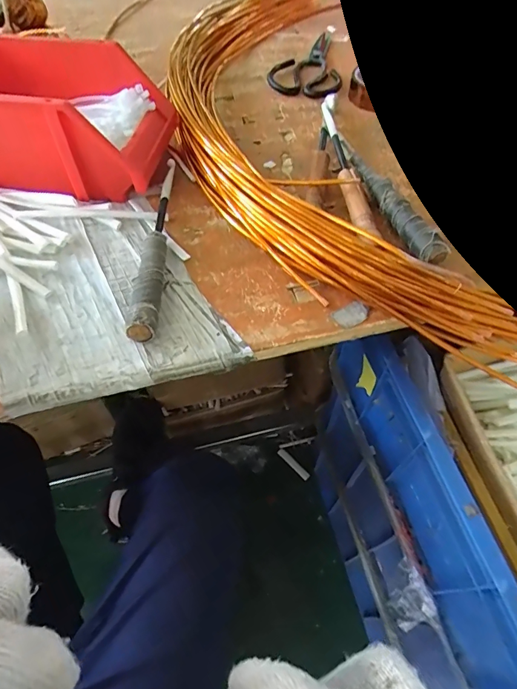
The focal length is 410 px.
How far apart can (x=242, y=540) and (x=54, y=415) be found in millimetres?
578

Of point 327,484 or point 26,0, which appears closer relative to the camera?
point 26,0

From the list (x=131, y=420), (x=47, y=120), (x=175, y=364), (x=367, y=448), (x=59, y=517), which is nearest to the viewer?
(x=175, y=364)

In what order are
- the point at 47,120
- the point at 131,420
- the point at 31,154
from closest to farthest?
1. the point at 47,120
2. the point at 31,154
3. the point at 131,420

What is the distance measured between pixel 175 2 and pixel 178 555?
109.7 cm

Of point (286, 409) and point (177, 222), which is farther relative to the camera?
point (286, 409)

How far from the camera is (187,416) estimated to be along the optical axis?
1011 mm

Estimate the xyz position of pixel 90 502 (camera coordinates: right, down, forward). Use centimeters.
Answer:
(-43.9, 41.2, 108.0)

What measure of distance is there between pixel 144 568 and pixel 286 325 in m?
0.28

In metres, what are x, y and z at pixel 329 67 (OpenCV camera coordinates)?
(0.119, -0.465, 0.693)

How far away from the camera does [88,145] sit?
49.5 cm

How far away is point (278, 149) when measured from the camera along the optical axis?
22.43 inches

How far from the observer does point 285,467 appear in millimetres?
1136

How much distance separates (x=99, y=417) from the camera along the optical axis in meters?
1.09

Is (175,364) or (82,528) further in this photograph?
(82,528)

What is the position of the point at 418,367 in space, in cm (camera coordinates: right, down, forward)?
(20.9, 3.0, 54.1)

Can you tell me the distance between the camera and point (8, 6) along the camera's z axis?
631mm

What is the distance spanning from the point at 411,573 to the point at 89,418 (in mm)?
838

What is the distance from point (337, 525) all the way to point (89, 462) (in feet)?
2.02

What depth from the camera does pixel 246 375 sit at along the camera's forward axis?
972 mm

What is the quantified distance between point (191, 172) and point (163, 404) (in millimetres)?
570

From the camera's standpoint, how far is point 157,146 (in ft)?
1.62

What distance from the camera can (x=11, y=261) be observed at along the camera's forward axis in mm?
430
